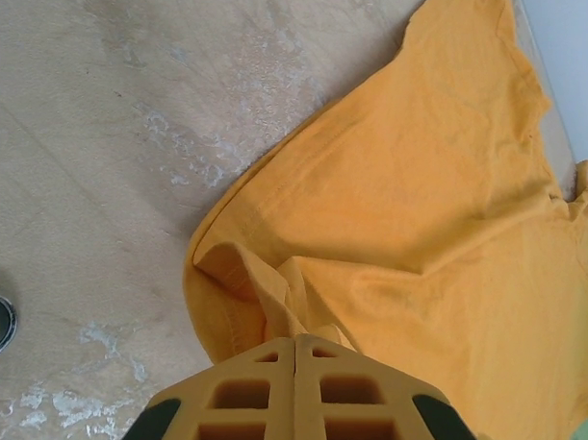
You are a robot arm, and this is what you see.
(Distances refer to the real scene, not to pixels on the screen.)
point-to-point distance the spot at [422, 271]–the spot at [123, 111]: 23 cm
estimated depth of the spot at [198, 28]: 19 cm
the spot at [123, 111] vs the spot at [422, 271] nearer camera: The spot at [123, 111]
the spot at [403, 249] camera range: 29 cm
